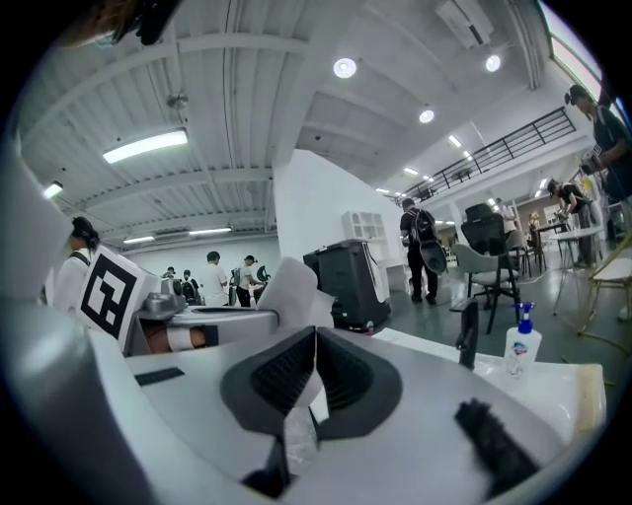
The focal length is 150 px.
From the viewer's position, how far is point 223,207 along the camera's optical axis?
3.083 metres

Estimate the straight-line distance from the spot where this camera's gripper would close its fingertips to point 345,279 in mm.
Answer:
1480

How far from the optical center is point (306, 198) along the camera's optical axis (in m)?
2.780

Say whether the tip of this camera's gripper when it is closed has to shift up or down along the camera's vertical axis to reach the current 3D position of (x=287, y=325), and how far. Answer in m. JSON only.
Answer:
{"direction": "down", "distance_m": 0.030}

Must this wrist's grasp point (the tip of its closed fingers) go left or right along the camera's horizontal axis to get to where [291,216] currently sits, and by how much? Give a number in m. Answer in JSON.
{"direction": "left", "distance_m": 0.360}

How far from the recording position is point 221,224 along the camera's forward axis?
345.8cm

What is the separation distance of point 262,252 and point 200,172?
2.818m

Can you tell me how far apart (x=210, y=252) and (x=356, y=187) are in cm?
351.5

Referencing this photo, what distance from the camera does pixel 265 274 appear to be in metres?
1.709

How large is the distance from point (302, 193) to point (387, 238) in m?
2.298

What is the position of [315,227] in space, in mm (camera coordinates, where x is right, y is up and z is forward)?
(-88, 506, 2755)

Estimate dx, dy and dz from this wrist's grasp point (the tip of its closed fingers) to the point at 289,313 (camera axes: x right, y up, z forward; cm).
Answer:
(-2.9, -1.6, 6.0)

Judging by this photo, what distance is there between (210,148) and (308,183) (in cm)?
186.6

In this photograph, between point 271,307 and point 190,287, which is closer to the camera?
point 271,307

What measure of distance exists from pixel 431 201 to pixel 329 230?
4.687m

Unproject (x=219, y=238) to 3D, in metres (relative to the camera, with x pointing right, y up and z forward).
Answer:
(-2.965, 0.476, 3.890)

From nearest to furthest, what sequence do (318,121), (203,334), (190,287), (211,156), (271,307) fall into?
(203,334), (271,307), (211,156), (190,287), (318,121)

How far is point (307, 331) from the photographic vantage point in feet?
0.330

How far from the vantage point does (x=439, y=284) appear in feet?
8.618

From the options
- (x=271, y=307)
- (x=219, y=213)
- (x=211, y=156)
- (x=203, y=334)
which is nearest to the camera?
(x=203, y=334)

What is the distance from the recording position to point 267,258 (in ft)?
14.280

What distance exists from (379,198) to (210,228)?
465.2 centimetres

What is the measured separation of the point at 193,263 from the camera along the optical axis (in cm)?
350.2

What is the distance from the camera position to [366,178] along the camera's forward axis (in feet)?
22.922

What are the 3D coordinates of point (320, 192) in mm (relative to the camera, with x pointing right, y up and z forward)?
(5, 1292, 2982)

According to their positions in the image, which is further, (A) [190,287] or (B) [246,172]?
(A) [190,287]
